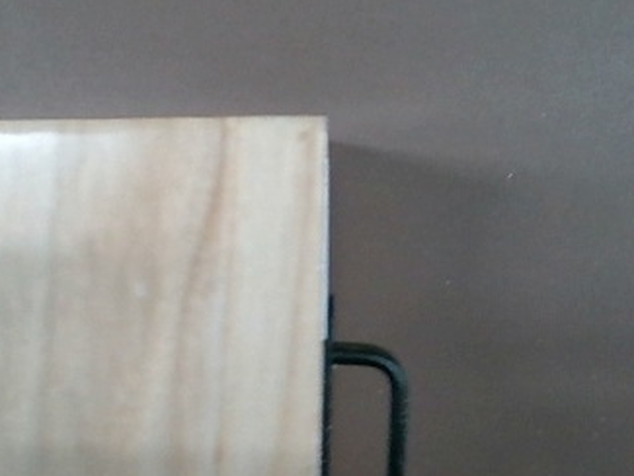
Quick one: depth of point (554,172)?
45.4 centimetres.
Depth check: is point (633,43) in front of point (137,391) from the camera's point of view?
no
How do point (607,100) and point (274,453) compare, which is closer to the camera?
The closer one is point (274,453).
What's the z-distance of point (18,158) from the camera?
Around 24.5 centimetres.
